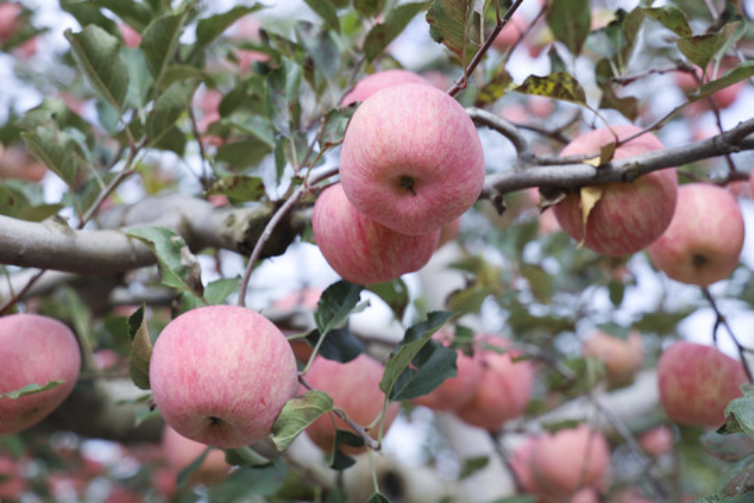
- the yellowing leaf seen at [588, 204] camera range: 0.634 m
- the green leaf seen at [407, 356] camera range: 0.601 m
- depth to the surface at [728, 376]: 0.794 m
